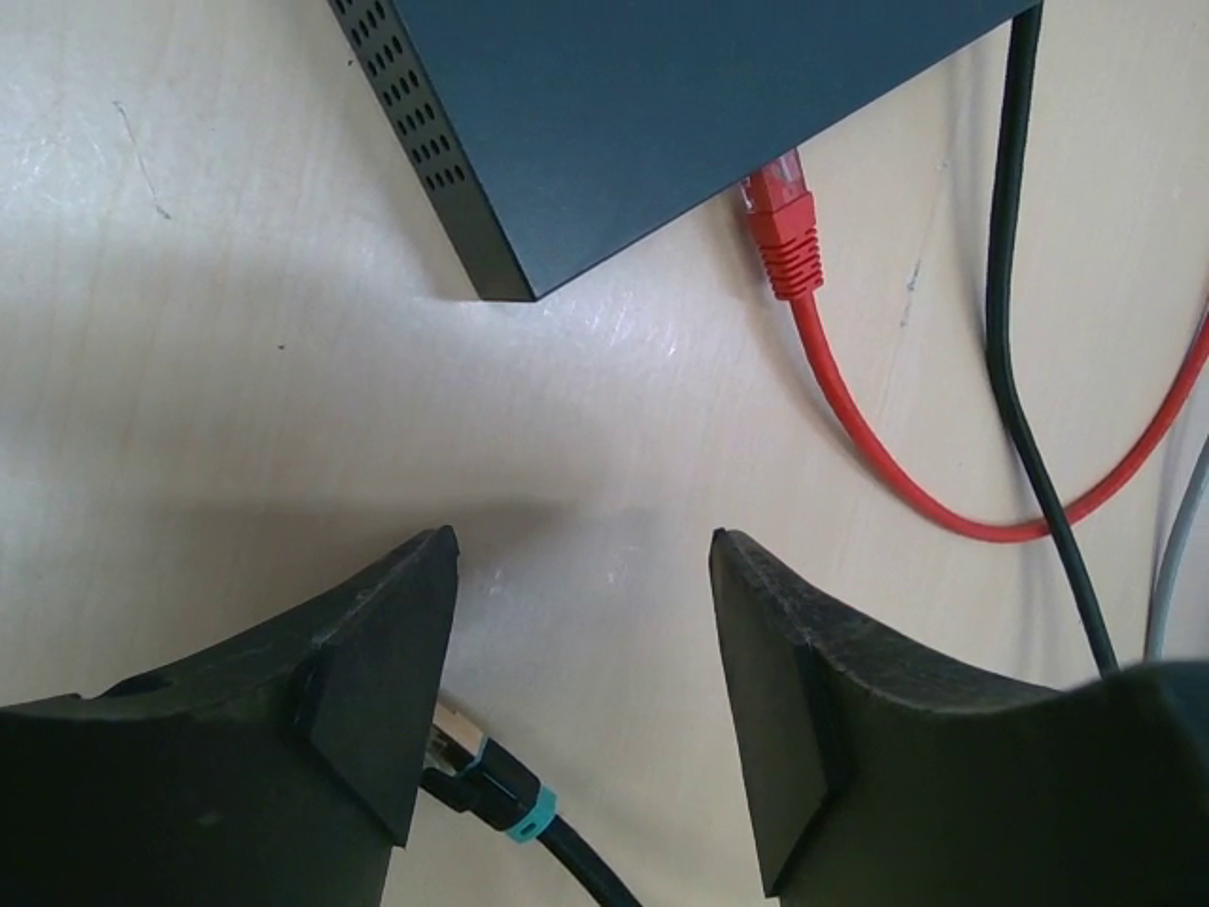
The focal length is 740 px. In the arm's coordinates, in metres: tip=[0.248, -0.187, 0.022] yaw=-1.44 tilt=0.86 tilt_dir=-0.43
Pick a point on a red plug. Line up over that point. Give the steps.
Red plug: at (783, 222)
Going straight down, the gripper lands at: (539, 523)
Gap right in the image ~ 0.053 m
Gap up in the image ~ 0.066 m
Image right, in the arm's axes = (cos(yaw), sin(yaw)) = (cos(-1.44), sin(-1.44)) = (0.130, -0.991)
Image up, in the arm's axes = (-sin(yaw), cos(yaw)) = (0.991, 0.130)
Move = gap right * image right + gap up * image up = 0.053 * (0.130, -0.991) + 0.066 * (0.991, 0.130) = (0.072, -0.044) m
Goal = tip + move = (0.248, -0.187) + (0.072, -0.044) = (0.320, -0.231) m
Length of the move = sqrt(0.072**2 + (-0.044)**2) = 0.084 m
Lined up to begin with (within 0.02 m)? 0.084 >= 0.02, so no
